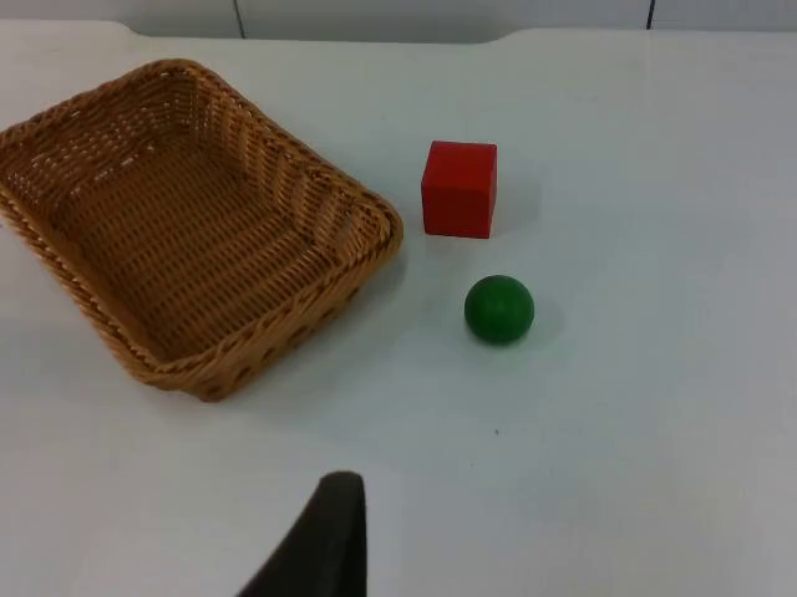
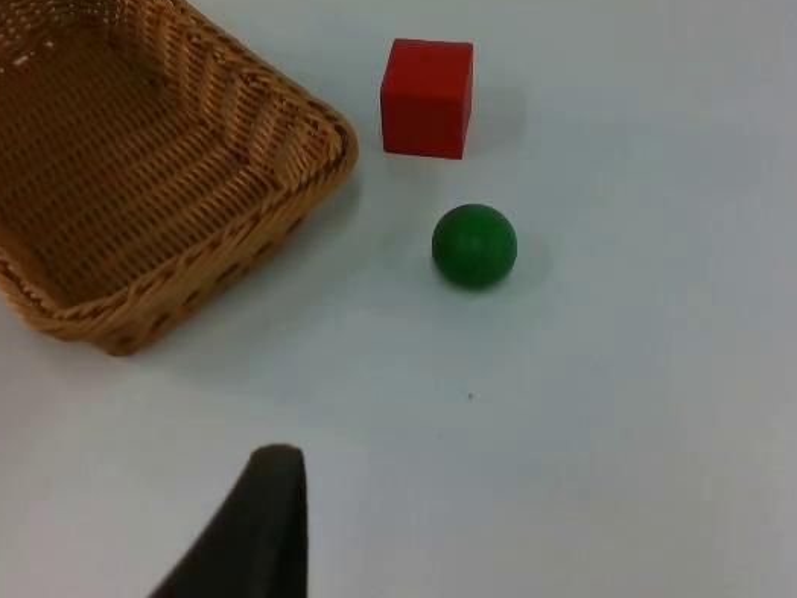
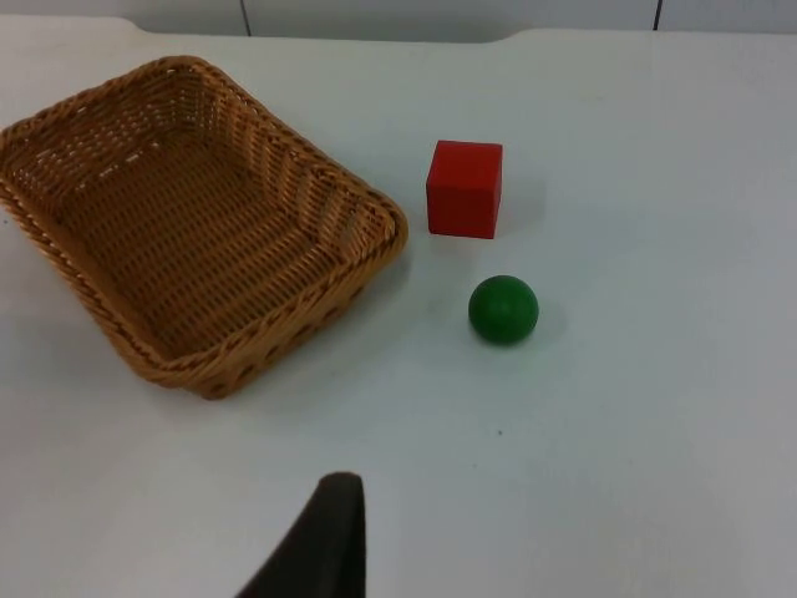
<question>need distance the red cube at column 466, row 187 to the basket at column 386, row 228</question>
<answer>7.1 cm</answer>
